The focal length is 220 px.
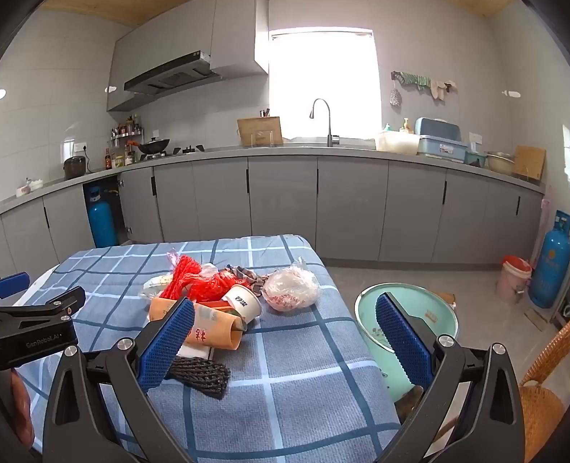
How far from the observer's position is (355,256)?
140.7 centimetres

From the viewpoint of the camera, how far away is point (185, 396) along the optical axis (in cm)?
20.2

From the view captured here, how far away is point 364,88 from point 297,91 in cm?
56.1

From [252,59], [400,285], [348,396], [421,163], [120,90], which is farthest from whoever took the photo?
[120,90]

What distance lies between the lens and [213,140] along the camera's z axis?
6.124 ft

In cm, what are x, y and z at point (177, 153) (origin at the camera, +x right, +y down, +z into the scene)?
(-88.0, -64.2, 159.4)

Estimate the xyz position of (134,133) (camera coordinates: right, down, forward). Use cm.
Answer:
(-165.1, -108.0, 186.4)

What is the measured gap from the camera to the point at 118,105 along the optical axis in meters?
1.599

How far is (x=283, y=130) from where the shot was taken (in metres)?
1.731

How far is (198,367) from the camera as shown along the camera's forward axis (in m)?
0.235

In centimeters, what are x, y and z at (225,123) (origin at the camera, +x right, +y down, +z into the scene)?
(-53.3, -97.0, 179.7)

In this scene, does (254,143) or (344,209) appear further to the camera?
(254,143)

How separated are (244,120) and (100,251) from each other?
1450 millimetres

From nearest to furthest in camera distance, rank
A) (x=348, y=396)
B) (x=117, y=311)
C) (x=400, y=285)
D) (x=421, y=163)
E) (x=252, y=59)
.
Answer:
(x=348, y=396) < (x=117, y=311) < (x=400, y=285) < (x=421, y=163) < (x=252, y=59)

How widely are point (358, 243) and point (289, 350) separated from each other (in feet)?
3.849

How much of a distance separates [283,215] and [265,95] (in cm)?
110.1

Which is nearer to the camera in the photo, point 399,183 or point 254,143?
point 399,183

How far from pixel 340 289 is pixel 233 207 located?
2.817 feet

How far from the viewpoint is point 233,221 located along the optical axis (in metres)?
1.488

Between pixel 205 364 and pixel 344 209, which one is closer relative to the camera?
pixel 205 364

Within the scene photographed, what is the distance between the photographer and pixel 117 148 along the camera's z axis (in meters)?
1.831

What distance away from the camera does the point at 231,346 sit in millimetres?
233

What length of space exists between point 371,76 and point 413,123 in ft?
1.732
